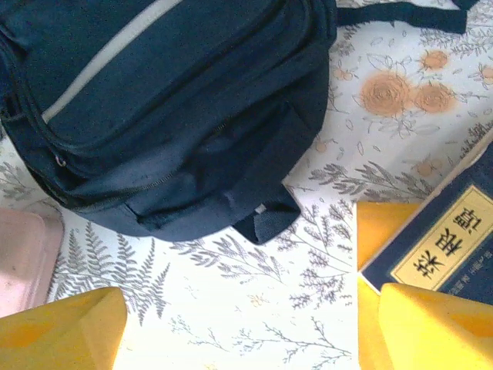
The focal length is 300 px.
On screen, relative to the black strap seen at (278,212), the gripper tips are lower.
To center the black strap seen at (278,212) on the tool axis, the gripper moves 2.5 centimeters to the right and 5.6 centimeters down.
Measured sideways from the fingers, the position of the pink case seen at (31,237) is 19.9 centimeters to the left.
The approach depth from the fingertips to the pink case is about 16.0 centimeters.
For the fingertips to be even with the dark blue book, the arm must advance 10.3 centimeters.
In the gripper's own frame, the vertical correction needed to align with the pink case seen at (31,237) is 8.8 centimeters down.
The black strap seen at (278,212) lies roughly 16.1 centimeters from the fingertips.
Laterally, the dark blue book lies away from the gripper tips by 13.8 centimeters to the right.
